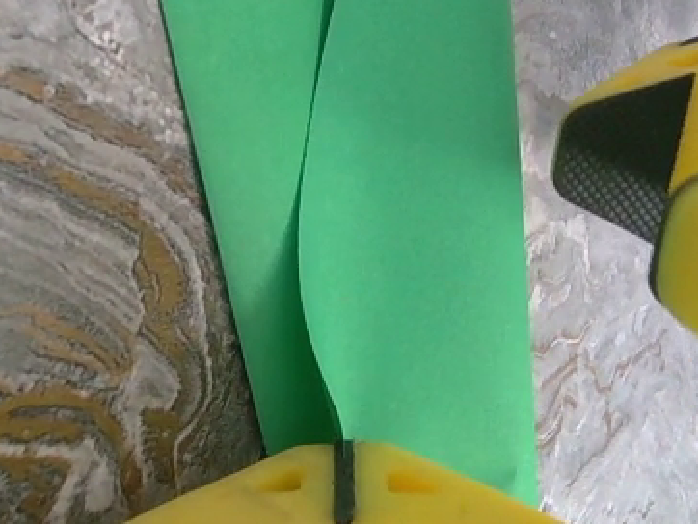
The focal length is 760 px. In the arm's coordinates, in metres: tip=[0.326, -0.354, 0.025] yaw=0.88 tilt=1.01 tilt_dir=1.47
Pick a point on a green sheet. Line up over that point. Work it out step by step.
Green sheet: at (367, 214)
Going straight down, the gripper lands at: (280, 474)
Offset right in the image: about 0.010 m
Offset up in the image: about 0.034 m
Image right, in the arm's axes = (cos(yaw), sin(yaw)) = (cos(0.88), sin(0.88)) = (0.637, 0.771)
Image up, in the arm's axes = (-sin(yaw), cos(yaw)) = (-0.771, 0.637)
Move = offset right * image right + offset up * image up = 0.010 * (0.637, 0.771) + 0.034 * (-0.771, 0.637) = (-0.020, 0.029) m
Goal = tip + move = (0.326, -0.354) + (-0.020, 0.029) = (0.306, -0.325) m
Length of the move = sqrt((-0.020)^2 + 0.029^2) = 0.035 m
Lined up before moving (within 0.02 m)? 0.035 >= 0.02, so no
